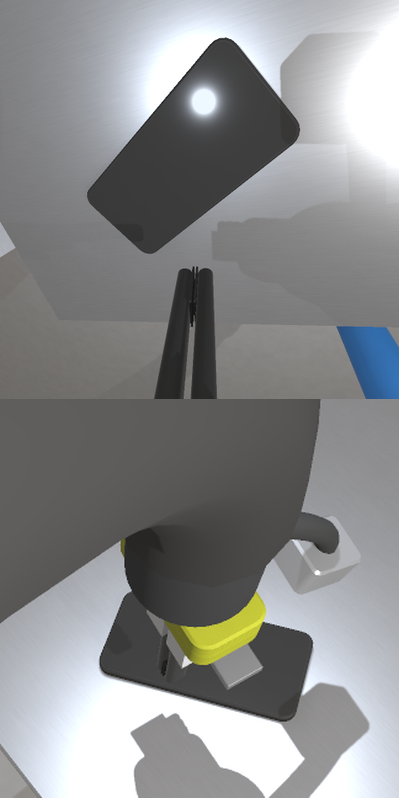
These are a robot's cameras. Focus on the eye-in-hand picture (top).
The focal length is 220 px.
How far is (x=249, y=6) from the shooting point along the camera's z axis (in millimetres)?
115

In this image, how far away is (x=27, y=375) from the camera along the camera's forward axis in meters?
1.89

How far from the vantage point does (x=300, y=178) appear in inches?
5.66

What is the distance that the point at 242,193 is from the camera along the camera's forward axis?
15.5 centimetres

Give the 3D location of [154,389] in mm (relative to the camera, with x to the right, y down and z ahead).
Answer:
(-324, 1373, 1591)

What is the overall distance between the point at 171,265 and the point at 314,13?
7.54 inches

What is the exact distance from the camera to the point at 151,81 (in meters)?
0.14

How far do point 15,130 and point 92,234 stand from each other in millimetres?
100

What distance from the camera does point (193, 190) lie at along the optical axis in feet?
0.50

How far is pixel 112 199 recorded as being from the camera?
0.554 feet

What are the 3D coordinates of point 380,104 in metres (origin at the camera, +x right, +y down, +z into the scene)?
(0.099, -0.052, 0.120)

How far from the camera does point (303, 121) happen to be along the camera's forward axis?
0.429 feet

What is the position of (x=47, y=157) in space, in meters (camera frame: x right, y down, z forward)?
(-0.120, -0.033, 0.175)

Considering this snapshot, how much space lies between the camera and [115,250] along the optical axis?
20.0cm

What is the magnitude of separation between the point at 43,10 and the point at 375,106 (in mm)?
202

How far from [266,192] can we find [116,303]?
18.9 centimetres
